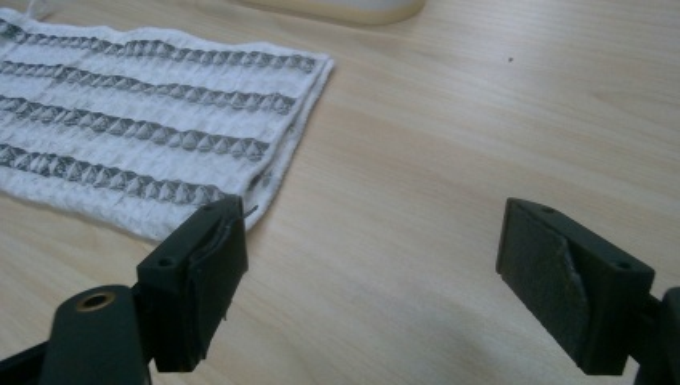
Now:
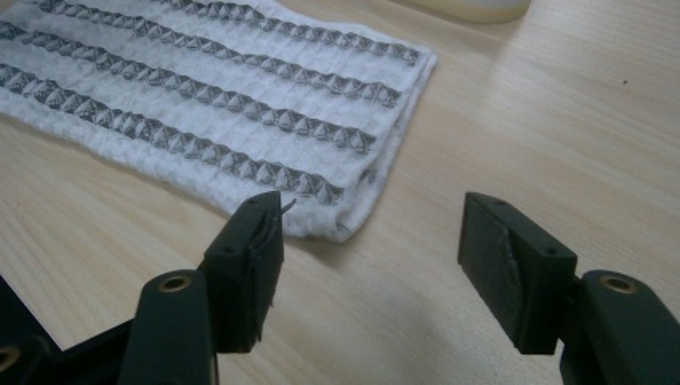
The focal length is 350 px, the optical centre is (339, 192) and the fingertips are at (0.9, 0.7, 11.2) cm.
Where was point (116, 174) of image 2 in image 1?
[34, 212]
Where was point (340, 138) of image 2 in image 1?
[238, 149]
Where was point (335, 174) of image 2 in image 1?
[229, 182]
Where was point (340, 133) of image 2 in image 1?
[238, 145]
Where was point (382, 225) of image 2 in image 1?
[277, 224]
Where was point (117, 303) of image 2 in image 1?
[27, 332]
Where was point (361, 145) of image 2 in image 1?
[257, 152]
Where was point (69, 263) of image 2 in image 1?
out of view
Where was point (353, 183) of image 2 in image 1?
[244, 188]
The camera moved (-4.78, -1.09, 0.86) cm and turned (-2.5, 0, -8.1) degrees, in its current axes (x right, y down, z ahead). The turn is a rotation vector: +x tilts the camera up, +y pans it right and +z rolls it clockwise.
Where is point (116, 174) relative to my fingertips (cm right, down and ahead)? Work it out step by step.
Same point in image 1: (34, 212)
Lens distortion: small
With the camera's turn undone = (34, 212) rotated by (2.5, 0, 8.1) degrees = (35, 154)
Disparity in x = 35 − 116 = -81 px
Pixels from centre = 35 − 339 = -304 px
Depth = (focal length × move right − pixels from centre × move ahead) / disparity = (350 × (-4.78) − (-304) × 0.86) / (-81) = (-1673 − (-261.44)) / (-81) = -1411.56 / (-81) = 17.4 cm
Right of the camera = (x − centre x) × depth / focal length = (116 − 339) × 17.4 / 350 = -11.1 cm
Down from the camera = (y − centre y) × depth / focal length = (174 − 192) × 17.4 / 350 = -0.9 cm
From the fingertips = (right, down, depth) − fingertips = (-11.1, -0.9, 17.4) − (0.9, 0.7, 11.2) = (-12.0, -1.6, 6.2) cm
Is that point where the fingertips would close? no
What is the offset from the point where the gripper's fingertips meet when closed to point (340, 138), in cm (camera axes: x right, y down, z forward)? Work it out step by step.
Same point in image 1: (238, 149)
Lens distortion: small
With the camera's turn undone = (238, 149) rotated by (2.5, 0, 8.1) degrees = (245, 120)
Disparity in x = 245 − 340 = -95 px
Pixels from centre = 245 − 339 = -94 px
Depth = (focal length × move right − pixels from centre × move ahead) / disparity = (350 × (-4.78) − (-94) × 0.86) / (-95) = (-1673 − (-80.84)) / (-95) = -1592.16 / (-95) = 16.8 cm
Right of the camera = (x − centre x) × depth / focal length = (340 − 339) × 16.8 / 350 = 0.0 cm
Down from the camera = (y − centre y) × depth / focal length = (138 − 192) × 16.8 / 350 = -2.6 cm
From the fingertips = (right, down, depth) − fingertips = (0.0, -2.6, 16.8) − (0.9, 0.7, 11.2) = (-0.9, -3.3, 5.6) cm
Is that point where the fingertips would close? no
